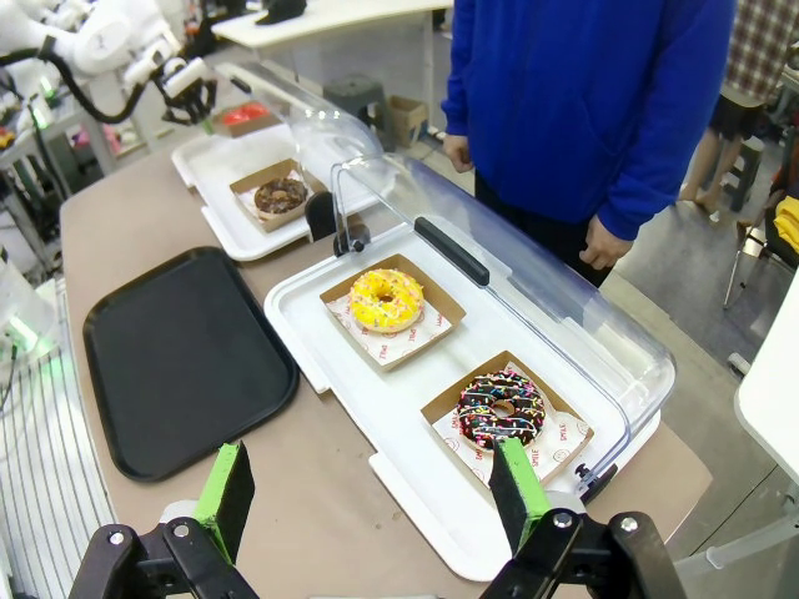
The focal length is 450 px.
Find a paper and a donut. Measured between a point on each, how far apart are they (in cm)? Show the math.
Paper: pixel (387, 348), depth ~ 54.3 cm
Donut: pixel (503, 387), depth ~ 46.4 cm
Gap across the image ~ 12.9 cm
Depth gap = 54.3 - 46.4 = 7.9 cm
Total distance = sqrt(gap across the image**2 + depth gap**2) = sqrt(12.9**2 + 7.9**2) = 15.1 cm
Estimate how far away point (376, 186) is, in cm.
47.7
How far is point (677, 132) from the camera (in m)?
0.47
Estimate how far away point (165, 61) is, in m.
0.61
